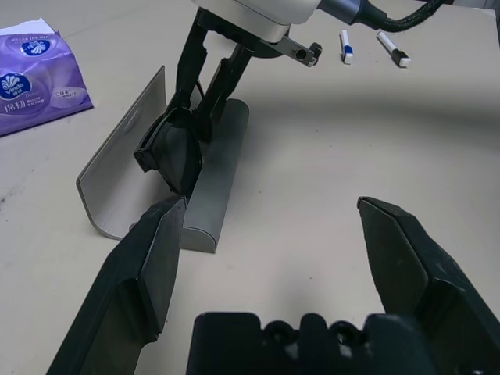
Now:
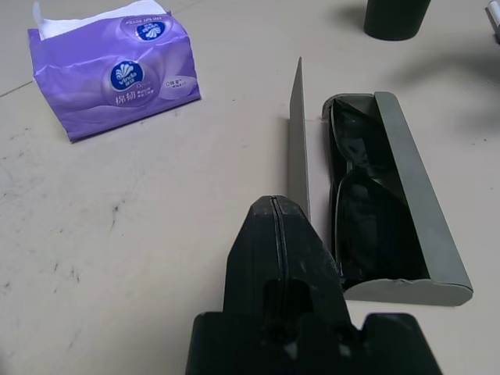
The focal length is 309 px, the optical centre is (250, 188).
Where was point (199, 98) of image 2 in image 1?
[92, 107]
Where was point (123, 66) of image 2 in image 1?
[8, 77]
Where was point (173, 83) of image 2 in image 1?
[63, 93]
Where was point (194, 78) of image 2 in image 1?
[83, 89]
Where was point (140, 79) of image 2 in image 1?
[28, 89]
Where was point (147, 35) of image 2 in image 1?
[32, 51]
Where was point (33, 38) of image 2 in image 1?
out of view
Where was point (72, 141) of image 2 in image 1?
out of view
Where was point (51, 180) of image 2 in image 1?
out of view
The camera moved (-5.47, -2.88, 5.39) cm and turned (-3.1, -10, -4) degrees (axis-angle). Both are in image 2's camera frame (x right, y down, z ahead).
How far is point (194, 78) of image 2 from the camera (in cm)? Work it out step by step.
Match in image 1: (83, 89)
Lens distortion: small
With the camera's turn undone = (83, 89) rotated by (3.1, 10, 4) degrees = (152, 69)
Shift in x = 152 - 194 = -42 px
Pixels from centre = 152 - 250 = -98 px
Depth = (focal length × move right - pixels from centre × move ahead) / shift = (309 × (-5.47) - (-98) × 5.39) / (-42) = (-1690.23 - (-528.22)) / (-42) = -1162.01 / (-42) = 27.7 cm
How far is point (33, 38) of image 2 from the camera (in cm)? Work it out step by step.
Match in image 1: out of view, so can't triangulate
Depth by eye ≈ 24.7 cm
